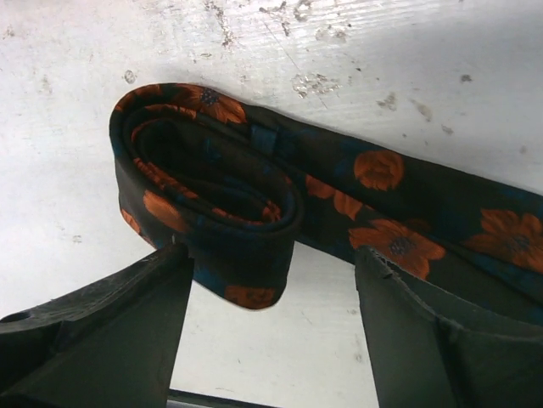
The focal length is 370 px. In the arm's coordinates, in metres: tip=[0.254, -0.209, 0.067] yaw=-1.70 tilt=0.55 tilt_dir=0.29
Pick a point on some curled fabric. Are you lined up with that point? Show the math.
Curled fabric: at (243, 182)
Where the gripper would land: (270, 250)
Gap right in the picture ~ -0.023 m
Gap up in the picture ~ 0.015 m
Picture right, in the arm's axes = (cos(yaw), sin(yaw)) = (cos(-1.70), sin(-1.70)) = (-0.129, -0.992)
Picture up, in the arm's axes = (-sin(yaw), cos(yaw)) = (0.992, -0.129)
Move = gap right * picture right + gap up * picture up = -0.023 * (-0.129, -0.992) + 0.015 * (0.992, -0.129) = (0.018, 0.021) m
New position = tip + move = (0.254, -0.209) + (0.018, 0.021) = (0.272, -0.188) m
Length of the move = sqrt(0.018**2 + 0.021**2) = 0.028 m
Lined up (within 0.02 m)? 0.028 >= 0.02, so no
